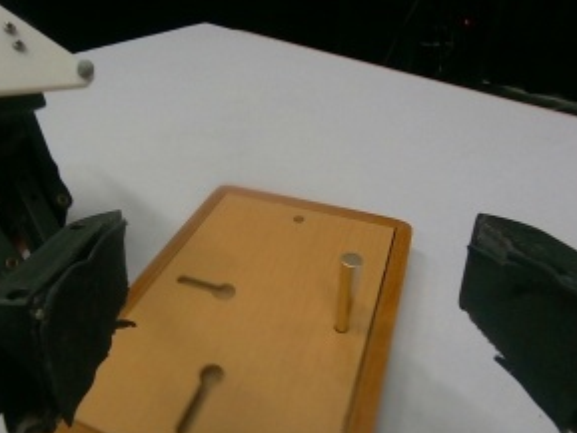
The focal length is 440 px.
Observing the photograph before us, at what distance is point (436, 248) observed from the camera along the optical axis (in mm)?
265

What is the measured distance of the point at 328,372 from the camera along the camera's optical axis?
18.8cm

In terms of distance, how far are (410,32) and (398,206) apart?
1742mm

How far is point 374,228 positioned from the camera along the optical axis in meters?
0.269

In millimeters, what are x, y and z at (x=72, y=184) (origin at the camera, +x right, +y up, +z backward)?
(-163, 24, -314)

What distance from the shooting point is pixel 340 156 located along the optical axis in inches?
13.92

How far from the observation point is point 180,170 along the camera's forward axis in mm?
333

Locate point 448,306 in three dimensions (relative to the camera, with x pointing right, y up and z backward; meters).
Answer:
(0.081, -0.046, -0.228)

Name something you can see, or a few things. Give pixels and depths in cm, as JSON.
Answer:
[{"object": "metal peg", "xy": [348, 292], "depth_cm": 19.7}]

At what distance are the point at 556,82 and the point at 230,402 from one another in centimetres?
205.8

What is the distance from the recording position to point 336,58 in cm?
56.3

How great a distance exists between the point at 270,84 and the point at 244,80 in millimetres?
32

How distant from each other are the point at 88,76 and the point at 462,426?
0.658 ft

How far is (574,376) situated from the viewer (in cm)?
6.8

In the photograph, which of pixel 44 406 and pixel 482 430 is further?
pixel 482 430

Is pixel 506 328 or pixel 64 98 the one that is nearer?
pixel 506 328

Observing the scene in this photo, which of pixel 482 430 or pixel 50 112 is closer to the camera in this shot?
pixel 482 430

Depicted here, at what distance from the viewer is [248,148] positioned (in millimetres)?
362
